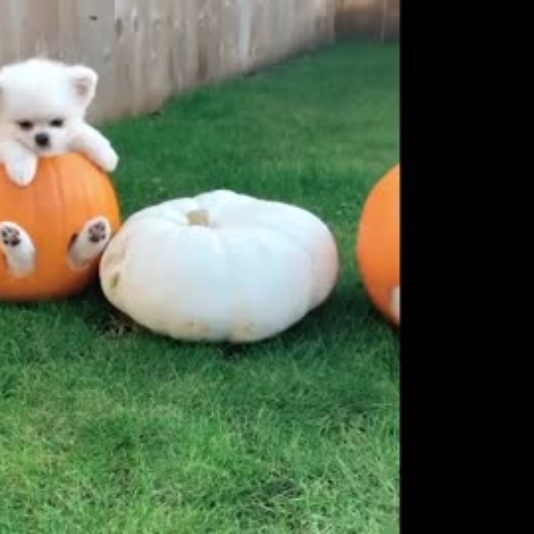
Please report the distance between the lens and the white pomeranian puppy at (40,115). -> 223 cm
What's the range from the camera to the white pumpkin at (220,267)? -> 210 cm
What's the end-to-end length of the white pumpkin at (220,267)? -> 33 cm
